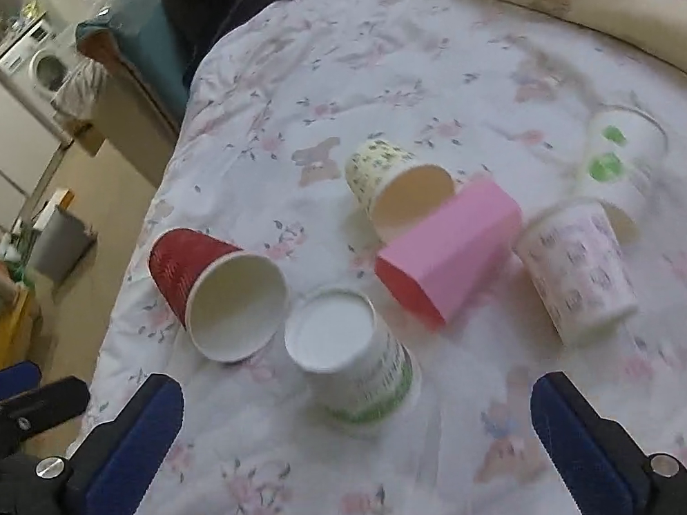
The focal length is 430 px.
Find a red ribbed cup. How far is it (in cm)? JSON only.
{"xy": [218, 291], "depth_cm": 30.2}
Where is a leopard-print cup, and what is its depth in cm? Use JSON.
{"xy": [398, 183], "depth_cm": 29.0}
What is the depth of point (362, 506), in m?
0.23
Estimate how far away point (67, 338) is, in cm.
121.2
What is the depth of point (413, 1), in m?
0.56
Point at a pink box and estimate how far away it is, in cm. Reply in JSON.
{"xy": [453, 252], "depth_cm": 25.5}
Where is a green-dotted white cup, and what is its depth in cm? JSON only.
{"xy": [622, 162], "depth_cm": 23.9}
